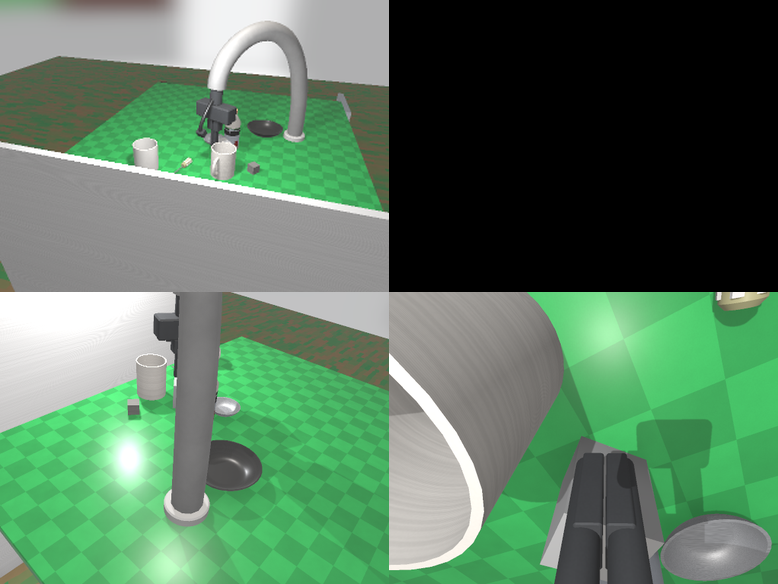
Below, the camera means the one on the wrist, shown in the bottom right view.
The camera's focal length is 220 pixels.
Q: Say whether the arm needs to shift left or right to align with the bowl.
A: Right
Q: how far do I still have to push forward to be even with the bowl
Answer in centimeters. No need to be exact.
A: ~6 centimetres
